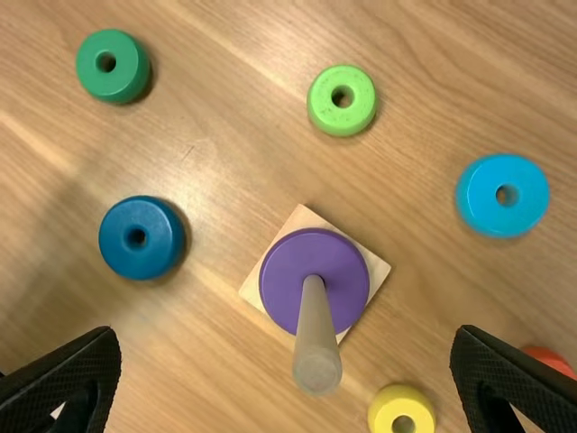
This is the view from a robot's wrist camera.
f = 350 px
> What is the distance between the camera and the peg at 315,339? No need to be exact. Don't use digits.
one hundred eight millimetres
> Range to point 43,360? No need to be exact. Don't use digits.
seventy-two millimetres
> i need the depth for point 301,64
No need to be exact. Don't use digits.
two hundred eighty-two millimetres
